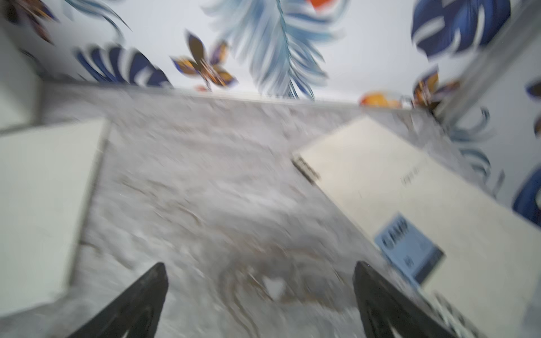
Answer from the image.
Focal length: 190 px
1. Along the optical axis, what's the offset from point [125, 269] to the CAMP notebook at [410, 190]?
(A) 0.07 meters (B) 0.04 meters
(A)
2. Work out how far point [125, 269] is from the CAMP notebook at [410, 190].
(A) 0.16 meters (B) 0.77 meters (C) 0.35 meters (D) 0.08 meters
(C)
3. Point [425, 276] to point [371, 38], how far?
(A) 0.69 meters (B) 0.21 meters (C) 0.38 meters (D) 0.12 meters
(C)
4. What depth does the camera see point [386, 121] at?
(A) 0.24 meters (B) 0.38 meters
(B)
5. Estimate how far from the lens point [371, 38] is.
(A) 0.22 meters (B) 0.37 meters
(B)
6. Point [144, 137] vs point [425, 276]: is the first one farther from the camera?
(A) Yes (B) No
(A)
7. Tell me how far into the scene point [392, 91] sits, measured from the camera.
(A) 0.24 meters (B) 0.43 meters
(B)
